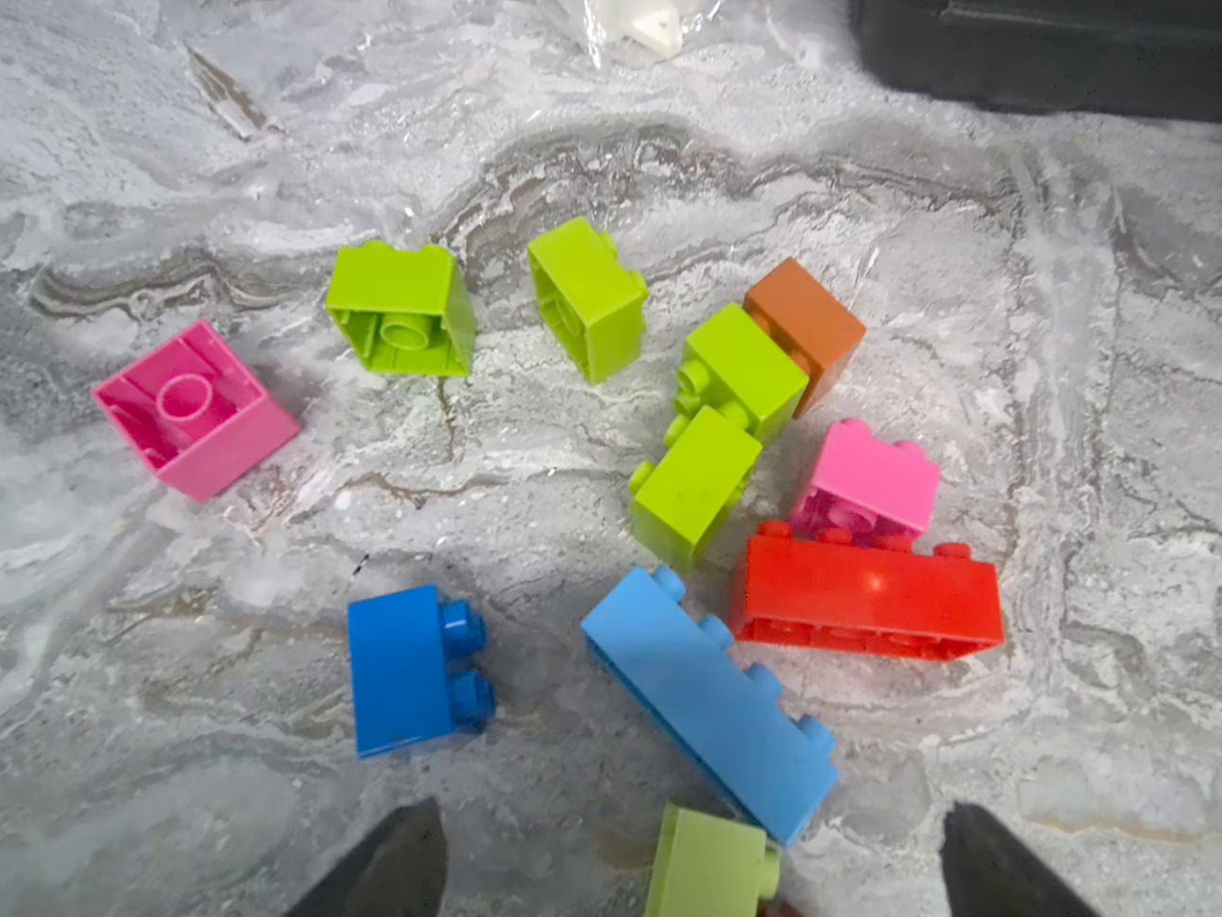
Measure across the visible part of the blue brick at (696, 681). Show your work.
Actual span ≈ 6.3 cm
Endpoints: (610, 593), (818, 805)
Span in pixels = √((818 − 610)² + (805 − 593)²) = 297 px
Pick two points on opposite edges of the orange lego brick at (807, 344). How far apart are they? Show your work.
Actual span ≈ 3.5 cm
Endpoints: (756, 284), (837, 379)
Span in pixels = √((837 − 756)² + (379 − 284)²) = 125 px
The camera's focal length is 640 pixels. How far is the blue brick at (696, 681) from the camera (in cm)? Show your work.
Distance = focal length × actual span / span in pixels = 640 × 6.3 / 297 = 13.6 cm
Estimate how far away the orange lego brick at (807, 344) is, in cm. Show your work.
Distance = focal length × actual span / span in pixels = 640 × 3.5 / 125 = 17.9 cm
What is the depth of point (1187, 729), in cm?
18.3
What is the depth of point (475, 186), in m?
0.23
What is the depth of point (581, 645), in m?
0.18
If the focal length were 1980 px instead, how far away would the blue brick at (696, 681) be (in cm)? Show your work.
Distance = focal length × actual span / span in pixels = 1980 × 6.3 / 297 = 42.0 cm
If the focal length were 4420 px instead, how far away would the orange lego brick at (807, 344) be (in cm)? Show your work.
Distance = focal length × actual span / span in pixels = 4420 × 3.5 / 125 = 123.8 cm
